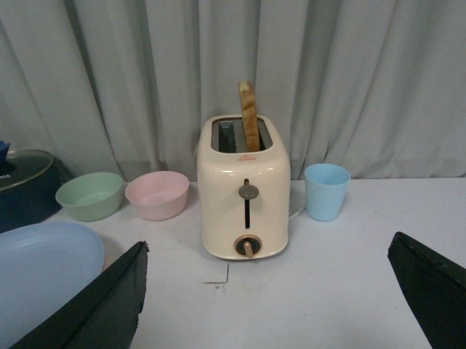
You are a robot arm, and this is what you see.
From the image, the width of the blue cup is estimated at 6.4 cm.
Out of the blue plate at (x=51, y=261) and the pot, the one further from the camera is the pot.
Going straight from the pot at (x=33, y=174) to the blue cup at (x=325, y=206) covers 51.1 cm.
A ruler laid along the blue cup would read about 10.1 cm.
